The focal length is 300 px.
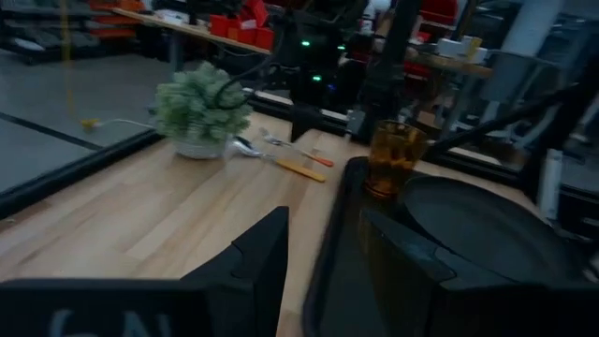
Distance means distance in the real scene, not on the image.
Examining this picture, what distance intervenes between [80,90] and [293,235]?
3519 mm

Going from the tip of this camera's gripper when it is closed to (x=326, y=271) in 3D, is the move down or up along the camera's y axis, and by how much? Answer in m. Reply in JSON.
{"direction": "down", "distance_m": 0.093}

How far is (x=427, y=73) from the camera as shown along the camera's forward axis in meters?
2.72

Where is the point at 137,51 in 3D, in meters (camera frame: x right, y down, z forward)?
(-2.475, -1.813, 4.522)

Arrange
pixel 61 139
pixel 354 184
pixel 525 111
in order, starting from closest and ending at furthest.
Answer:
pixel 354 184
pixel 525 111
pixel 61 139

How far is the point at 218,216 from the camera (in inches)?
15.32

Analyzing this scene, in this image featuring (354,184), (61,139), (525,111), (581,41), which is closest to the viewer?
(354,184)

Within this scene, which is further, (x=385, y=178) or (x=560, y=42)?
(x=560, y=42)

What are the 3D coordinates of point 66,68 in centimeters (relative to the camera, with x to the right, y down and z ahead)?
(-269.3, -117.8, 343.9)

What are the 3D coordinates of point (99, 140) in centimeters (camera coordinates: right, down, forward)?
(-150.7, -22.8, 224.3)

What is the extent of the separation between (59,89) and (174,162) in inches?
131.11

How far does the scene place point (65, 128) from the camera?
228.9cm

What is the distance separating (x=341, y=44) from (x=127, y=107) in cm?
296.5

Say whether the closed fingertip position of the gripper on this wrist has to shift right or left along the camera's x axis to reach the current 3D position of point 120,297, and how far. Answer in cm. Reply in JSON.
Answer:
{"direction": "left", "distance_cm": 3.0}

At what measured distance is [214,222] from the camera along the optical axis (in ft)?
1.24

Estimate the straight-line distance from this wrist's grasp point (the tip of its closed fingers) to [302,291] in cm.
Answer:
23.1

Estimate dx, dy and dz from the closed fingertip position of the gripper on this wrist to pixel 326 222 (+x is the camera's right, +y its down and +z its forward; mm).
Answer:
(25, 52, 317)

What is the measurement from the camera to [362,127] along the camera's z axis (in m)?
0.71

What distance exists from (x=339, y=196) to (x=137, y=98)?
3.25 meters

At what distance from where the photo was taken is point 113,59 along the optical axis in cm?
415.6

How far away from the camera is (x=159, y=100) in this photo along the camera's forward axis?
1.430 feet

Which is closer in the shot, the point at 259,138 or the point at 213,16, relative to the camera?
the point at 259,138

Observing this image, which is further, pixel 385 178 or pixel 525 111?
pixel 525 111

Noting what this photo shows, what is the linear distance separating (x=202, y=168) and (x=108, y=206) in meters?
0.15

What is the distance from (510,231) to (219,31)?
2498mm

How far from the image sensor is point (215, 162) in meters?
0.51

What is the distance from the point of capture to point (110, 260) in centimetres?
29.7
